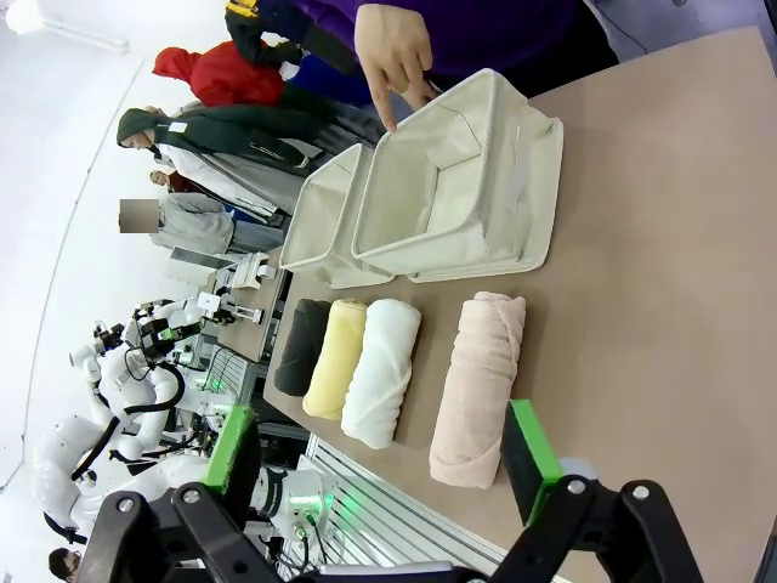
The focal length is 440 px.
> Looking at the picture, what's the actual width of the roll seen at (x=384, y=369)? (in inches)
Somewhere near 3.1 in.
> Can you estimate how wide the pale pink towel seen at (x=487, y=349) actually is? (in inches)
Approximately 2.8 in.
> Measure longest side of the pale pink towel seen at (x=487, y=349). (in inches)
It measures roughly 8.2 in.
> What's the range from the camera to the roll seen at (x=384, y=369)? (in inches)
The depth is 24.2 in.
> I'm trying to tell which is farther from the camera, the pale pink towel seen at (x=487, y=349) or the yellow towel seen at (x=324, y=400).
That would be the yellow towel.
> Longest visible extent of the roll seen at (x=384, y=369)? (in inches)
Around 8.1 in, longest side.
